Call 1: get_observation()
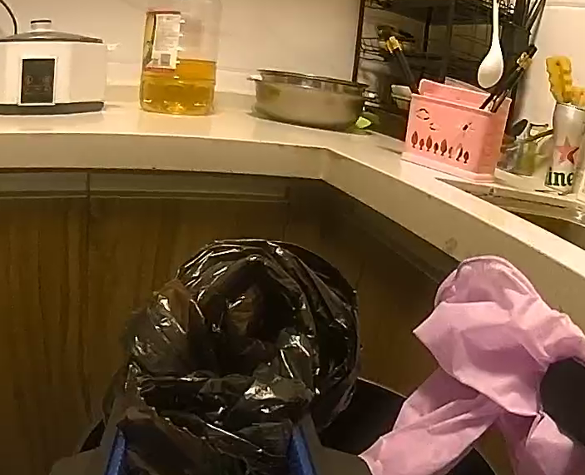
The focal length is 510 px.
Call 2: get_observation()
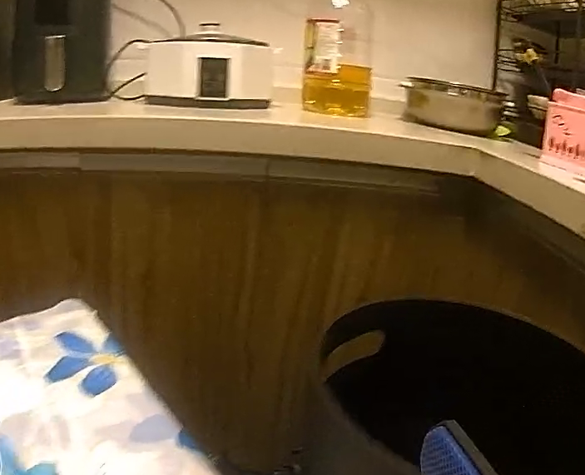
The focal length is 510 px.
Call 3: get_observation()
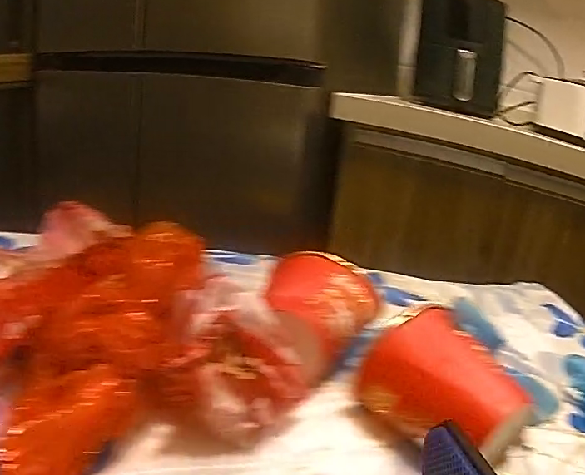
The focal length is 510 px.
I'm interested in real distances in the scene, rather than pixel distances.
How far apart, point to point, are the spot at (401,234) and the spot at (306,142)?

About 10.1 inches.

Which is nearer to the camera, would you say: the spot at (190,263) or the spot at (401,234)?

I'd say the spot at (190,263).

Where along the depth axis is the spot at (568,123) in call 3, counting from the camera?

It's roughly 39.4 inches from the lens.

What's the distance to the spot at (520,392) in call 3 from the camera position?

The depth is 9.3 inches.

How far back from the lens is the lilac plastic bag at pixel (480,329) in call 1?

About 5.7 inches.

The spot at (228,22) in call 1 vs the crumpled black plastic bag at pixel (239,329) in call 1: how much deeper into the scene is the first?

Approximately 42.2 inches.

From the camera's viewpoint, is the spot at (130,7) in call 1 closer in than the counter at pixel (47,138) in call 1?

No.

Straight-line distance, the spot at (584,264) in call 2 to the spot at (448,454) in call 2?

Best guess: 22.1 inches.

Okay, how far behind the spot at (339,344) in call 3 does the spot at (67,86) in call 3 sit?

The spot at (67,86) in call 3 is 29.9 inches farther back.

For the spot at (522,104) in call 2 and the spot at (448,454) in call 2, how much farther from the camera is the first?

Around 46.0 inches, I think.

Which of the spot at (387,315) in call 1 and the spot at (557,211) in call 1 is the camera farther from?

The spot at (557,211) in call 1 is further.

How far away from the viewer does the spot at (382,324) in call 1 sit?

That's 25.7 inches.

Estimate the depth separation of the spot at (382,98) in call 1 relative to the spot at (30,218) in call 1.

The gap is 25.0 inches.

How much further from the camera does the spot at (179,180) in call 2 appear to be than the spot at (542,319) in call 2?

Roughly 5.8 inches farther from the camera.

